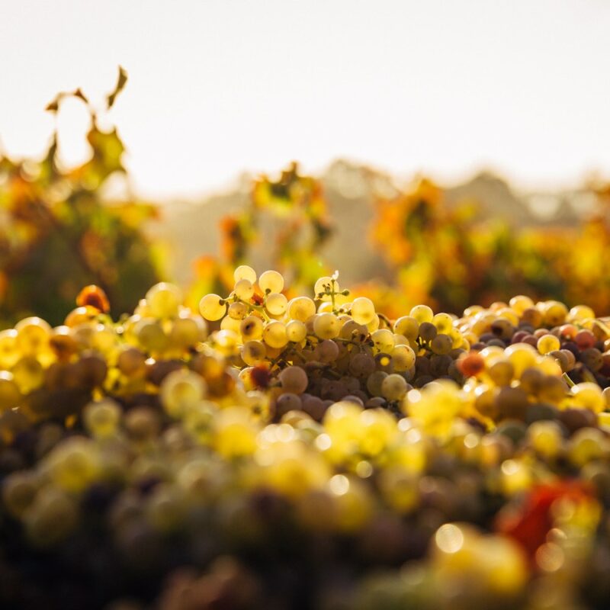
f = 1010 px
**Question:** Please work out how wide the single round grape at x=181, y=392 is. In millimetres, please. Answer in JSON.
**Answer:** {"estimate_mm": 13}

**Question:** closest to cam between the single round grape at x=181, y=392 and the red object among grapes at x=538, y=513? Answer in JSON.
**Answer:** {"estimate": "red object among grapes"}

